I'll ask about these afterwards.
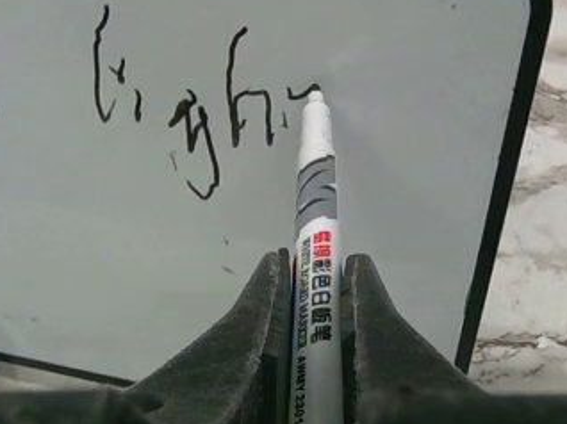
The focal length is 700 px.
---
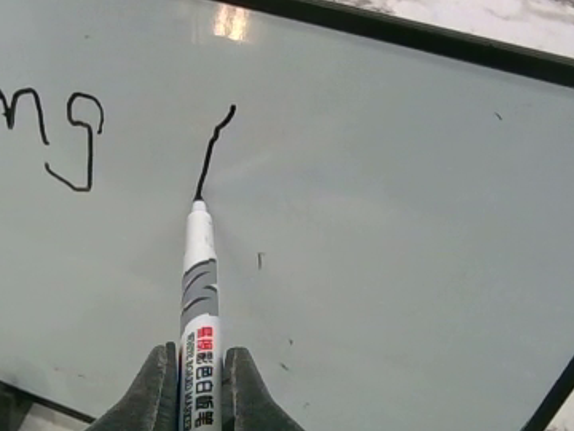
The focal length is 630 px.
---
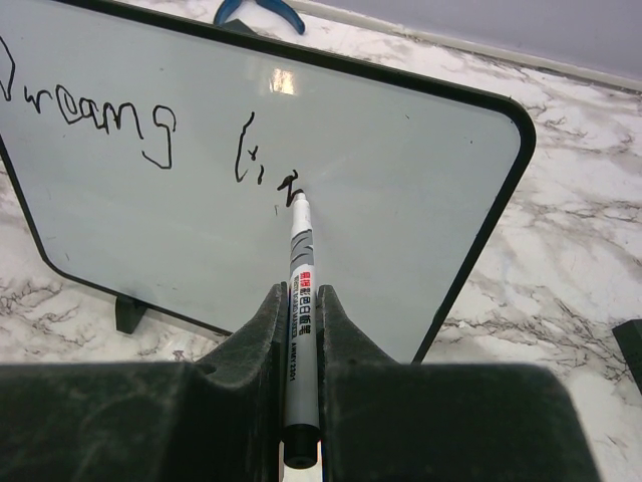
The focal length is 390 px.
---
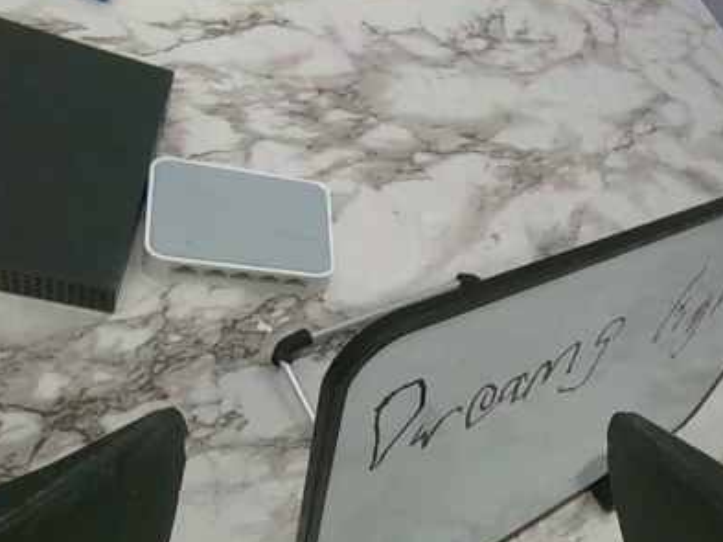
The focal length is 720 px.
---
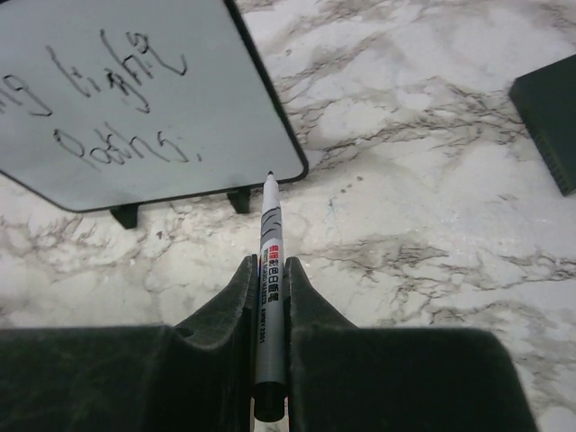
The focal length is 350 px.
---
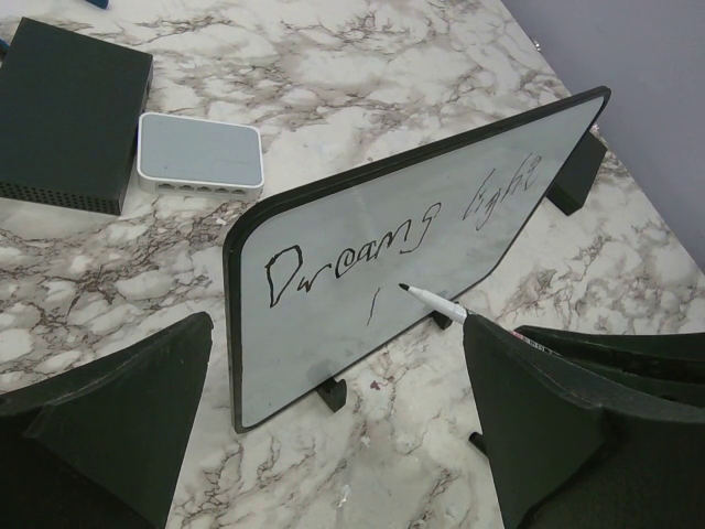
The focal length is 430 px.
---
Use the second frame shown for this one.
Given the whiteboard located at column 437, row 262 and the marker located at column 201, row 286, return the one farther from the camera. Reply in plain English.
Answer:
Probably the whiteboard.
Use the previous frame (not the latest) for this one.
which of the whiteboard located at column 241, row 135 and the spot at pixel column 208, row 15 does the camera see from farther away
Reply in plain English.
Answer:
It's the whiteboard located at column 241, row 135.
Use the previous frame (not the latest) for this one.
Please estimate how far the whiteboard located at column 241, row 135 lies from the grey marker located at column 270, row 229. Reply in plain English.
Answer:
roughly 5.6 in
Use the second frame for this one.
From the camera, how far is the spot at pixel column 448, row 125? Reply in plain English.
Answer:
7.0 in from the camera.
